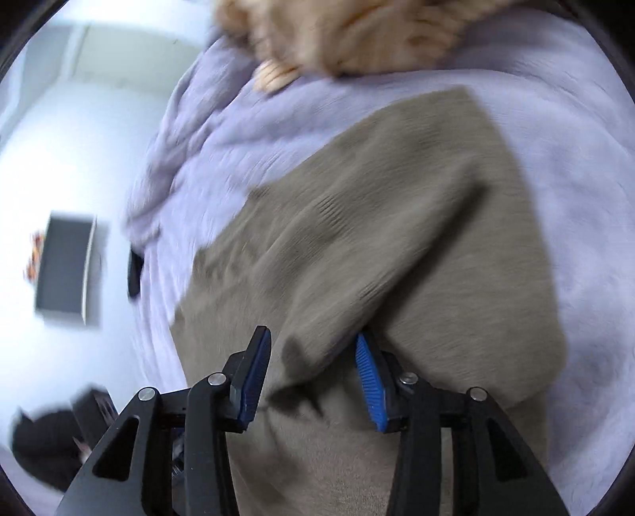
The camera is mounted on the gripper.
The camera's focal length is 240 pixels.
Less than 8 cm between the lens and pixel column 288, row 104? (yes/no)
No
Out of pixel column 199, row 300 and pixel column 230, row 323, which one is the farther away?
Pixel column 199, row 300
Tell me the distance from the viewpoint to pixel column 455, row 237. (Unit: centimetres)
9.5 cm
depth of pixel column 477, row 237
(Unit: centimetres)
8.9 cm
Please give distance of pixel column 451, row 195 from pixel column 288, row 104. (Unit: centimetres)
16.5 cm
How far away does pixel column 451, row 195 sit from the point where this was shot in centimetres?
9.1 cm
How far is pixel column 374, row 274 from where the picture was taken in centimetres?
10.7 cm
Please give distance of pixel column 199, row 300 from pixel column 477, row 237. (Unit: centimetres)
28.1 cm
